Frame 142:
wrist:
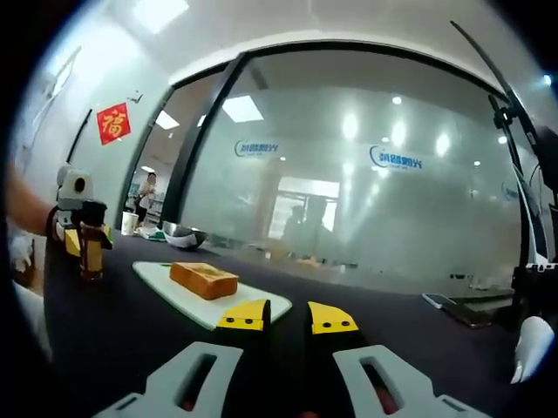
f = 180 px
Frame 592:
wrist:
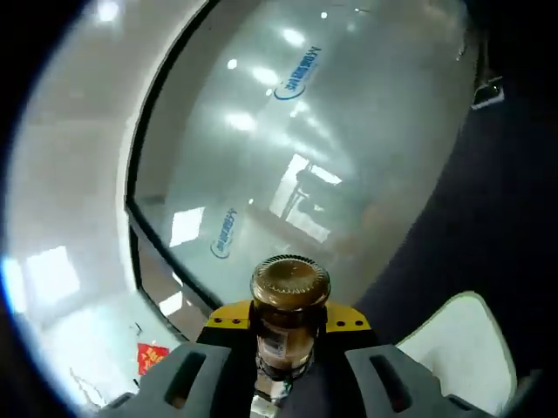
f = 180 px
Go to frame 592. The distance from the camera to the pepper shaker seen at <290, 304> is 7.5 centimeters.
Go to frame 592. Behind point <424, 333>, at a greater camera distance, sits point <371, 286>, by 32.0 centimeters.
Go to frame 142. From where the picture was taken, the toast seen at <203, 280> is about 24.7 centimeters away.
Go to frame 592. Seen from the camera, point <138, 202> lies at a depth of 100.8 centimeters.
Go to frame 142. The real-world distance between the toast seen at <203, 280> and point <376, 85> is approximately 115.1 centimeters.
